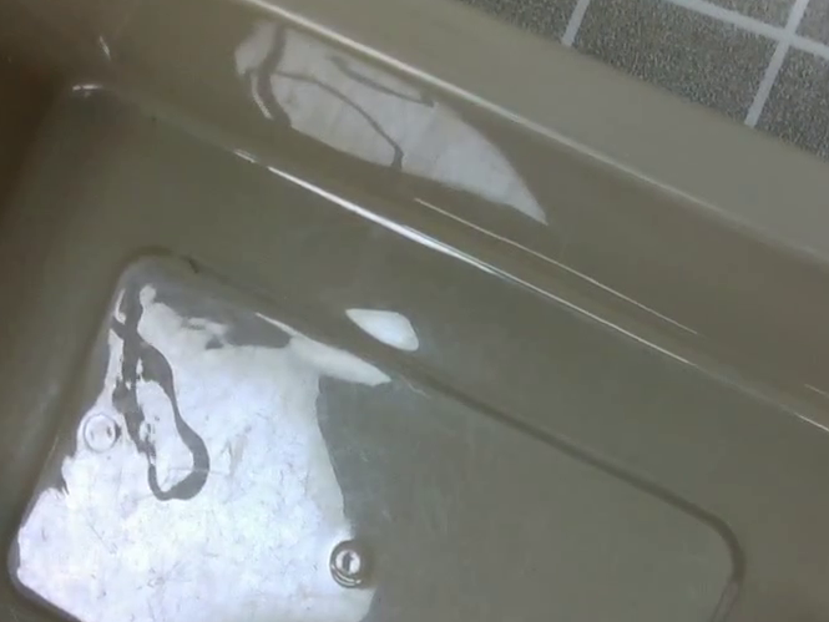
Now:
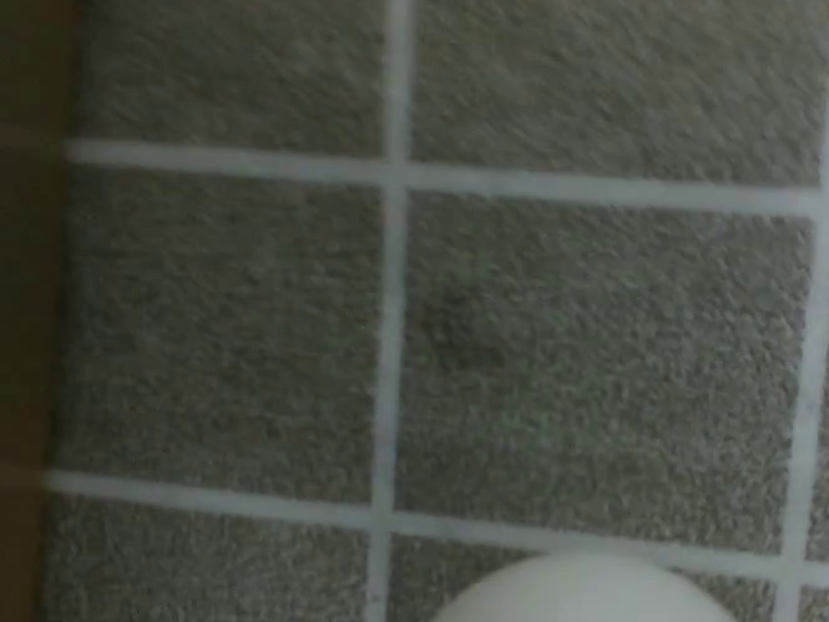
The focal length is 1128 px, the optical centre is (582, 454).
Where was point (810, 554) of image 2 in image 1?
out of view
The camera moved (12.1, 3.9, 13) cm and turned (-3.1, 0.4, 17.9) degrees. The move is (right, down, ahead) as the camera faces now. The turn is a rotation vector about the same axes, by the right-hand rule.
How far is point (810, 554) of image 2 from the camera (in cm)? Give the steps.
In image 1: out of view, so can't triangulate
Depth: about 13.0 cm
